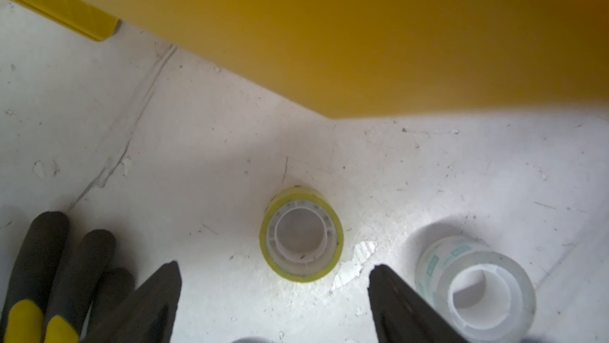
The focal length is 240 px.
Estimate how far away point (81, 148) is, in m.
0.142
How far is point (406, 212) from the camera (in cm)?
13.2
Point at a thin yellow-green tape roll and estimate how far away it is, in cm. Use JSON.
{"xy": [300, 232], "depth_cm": 13.5}
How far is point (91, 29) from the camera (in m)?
0.123
